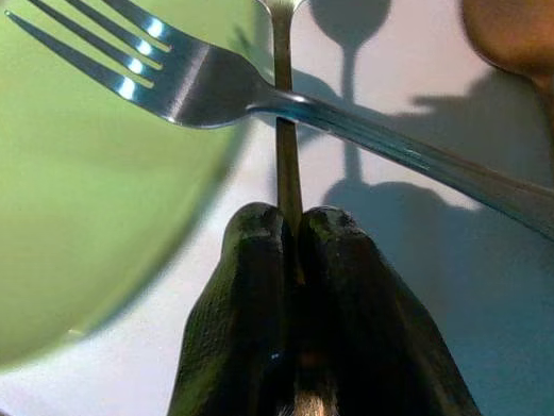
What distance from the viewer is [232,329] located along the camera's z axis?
0.205 feet

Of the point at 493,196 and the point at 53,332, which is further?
the point at 53,332

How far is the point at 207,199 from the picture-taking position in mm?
158

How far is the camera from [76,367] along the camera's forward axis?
0.16 m

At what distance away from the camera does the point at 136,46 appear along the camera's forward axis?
0.13m

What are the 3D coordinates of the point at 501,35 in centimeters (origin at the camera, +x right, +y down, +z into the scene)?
(7.4, -5.7, 14.2)

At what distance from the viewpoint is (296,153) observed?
0.371 feet

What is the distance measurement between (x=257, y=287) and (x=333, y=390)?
0.065 feet

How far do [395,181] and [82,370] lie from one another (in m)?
0.13

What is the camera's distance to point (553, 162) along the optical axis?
126 millimetres

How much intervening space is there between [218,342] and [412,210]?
9.3cm

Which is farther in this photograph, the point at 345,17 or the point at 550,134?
the point at 345,17

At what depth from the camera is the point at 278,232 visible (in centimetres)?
8.5

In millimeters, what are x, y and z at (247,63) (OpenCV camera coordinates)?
(-8, -40, 117)

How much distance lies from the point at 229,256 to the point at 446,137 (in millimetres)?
98

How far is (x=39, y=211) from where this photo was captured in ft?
0.64
